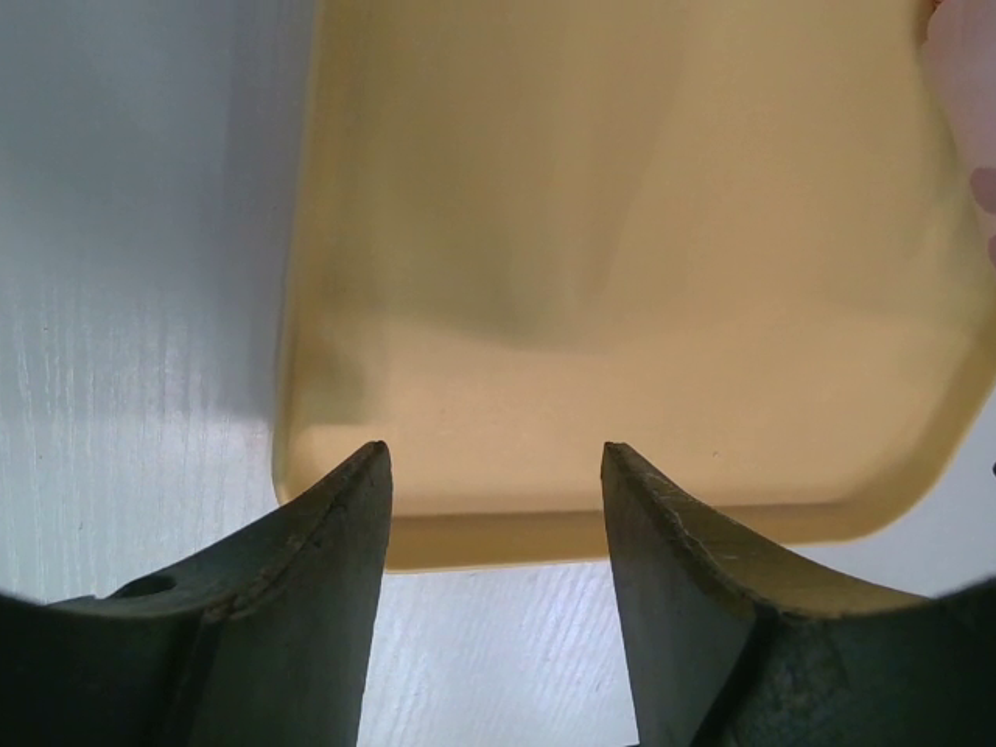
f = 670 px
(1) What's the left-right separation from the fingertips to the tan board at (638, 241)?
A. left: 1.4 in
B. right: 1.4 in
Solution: B
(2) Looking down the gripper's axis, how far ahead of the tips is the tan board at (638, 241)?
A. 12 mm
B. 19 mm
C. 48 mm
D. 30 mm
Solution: C
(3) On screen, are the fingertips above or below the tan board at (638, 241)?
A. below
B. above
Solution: A
